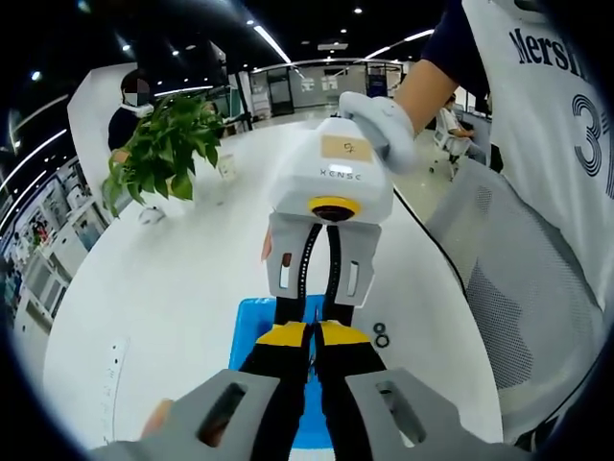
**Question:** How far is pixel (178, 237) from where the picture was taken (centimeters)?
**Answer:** 43.6 cm

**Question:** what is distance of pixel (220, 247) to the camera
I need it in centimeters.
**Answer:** 38.7 cm

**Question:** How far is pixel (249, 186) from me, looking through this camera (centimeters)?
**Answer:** 59.1 cm

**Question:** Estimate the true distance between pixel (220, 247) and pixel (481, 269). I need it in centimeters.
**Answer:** 49.5 cm

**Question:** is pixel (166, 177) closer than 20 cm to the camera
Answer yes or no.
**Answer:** no

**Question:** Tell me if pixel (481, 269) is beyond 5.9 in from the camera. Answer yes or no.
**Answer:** yes

